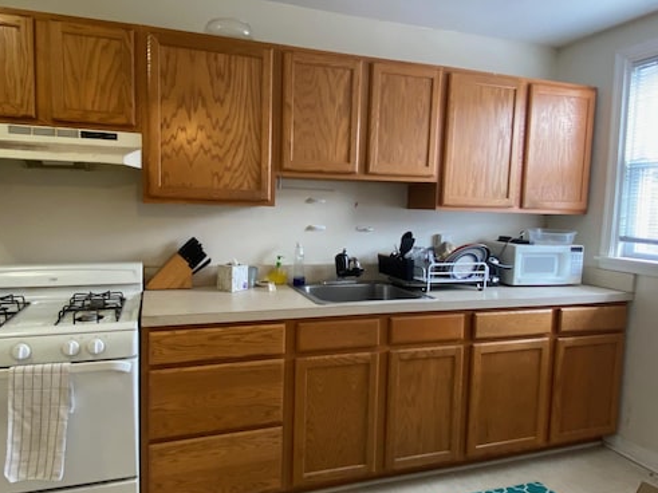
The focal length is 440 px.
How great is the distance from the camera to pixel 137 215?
2268 millimetres

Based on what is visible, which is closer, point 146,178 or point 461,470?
point 146,178

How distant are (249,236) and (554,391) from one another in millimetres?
1889

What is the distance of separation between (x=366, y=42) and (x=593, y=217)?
1797mm

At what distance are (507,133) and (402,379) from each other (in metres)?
1.55

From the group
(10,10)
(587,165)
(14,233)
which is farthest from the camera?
(587,165)

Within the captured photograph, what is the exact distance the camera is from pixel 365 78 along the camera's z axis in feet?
7.68

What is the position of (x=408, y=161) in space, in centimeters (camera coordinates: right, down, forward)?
(43, -47, 248)

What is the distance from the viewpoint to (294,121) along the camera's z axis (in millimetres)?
2227

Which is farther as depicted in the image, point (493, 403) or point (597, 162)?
point (597, 162)

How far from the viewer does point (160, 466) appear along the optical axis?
1785 mm

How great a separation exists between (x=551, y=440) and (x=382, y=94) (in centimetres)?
211

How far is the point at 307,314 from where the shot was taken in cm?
199

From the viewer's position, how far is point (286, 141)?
2.22 m

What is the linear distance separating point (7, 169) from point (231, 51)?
4.04ft

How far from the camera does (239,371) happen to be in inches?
74.3

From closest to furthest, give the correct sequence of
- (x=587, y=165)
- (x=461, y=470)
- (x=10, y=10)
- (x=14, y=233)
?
(x=10, y=10) < (x=14, y=233) < (x=461, y=470) < (x=587, y=165)

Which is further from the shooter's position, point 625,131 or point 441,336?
point 625,131

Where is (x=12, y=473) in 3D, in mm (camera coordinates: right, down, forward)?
(-1122, 806, 1486)

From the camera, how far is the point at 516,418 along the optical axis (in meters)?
2.47

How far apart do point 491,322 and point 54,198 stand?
2.31 m

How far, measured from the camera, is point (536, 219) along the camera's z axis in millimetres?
3225

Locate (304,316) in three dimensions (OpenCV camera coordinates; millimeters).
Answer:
(-113, 317, 1992)
